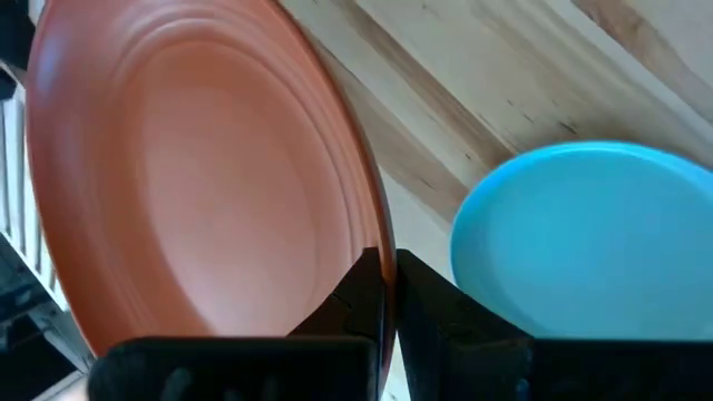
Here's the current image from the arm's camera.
[request] What's the camera's distance to the spot at pixel (55, 127)? Give it in cm. Return JSON.
[reply] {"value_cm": 16.6}
[request] Please identify which of the spot at pixel (216, 247) and the spot at pixel (689, 248) is nearest the camera. Return JSON.
[reply] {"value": "spot at pixel (216, 247)"}
[request] what is distance of the spot at pixel (421, 97) to the camera
Give it in cm. Return JSON.
[reply] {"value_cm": 28.2}
[request] Which is nearer to us in this shot, the spot at pixel (545, 144) or the spot at pixel (263, 55)? Return JSON.
[reply] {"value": "spot at pixel (263, 55)"}
